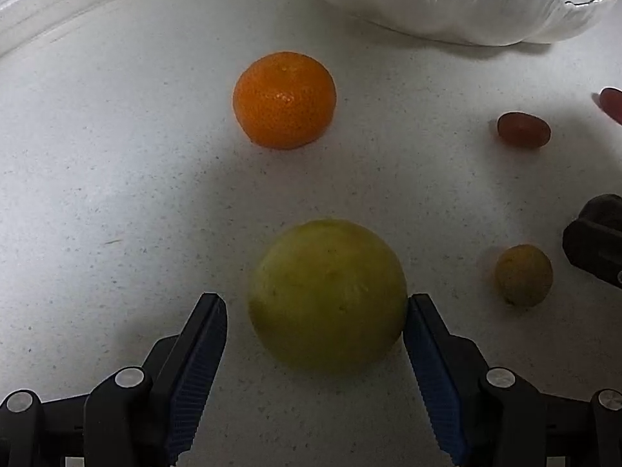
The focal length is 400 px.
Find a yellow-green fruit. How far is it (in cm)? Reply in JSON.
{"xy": [326, 294], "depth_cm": 9.8}
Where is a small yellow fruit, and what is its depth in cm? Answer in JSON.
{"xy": [524, 274], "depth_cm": 12.5}
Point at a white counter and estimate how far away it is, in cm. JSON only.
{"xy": [73, 252], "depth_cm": 14.9}
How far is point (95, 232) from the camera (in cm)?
15.6
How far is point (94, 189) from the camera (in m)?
0.169
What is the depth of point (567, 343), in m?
0.124
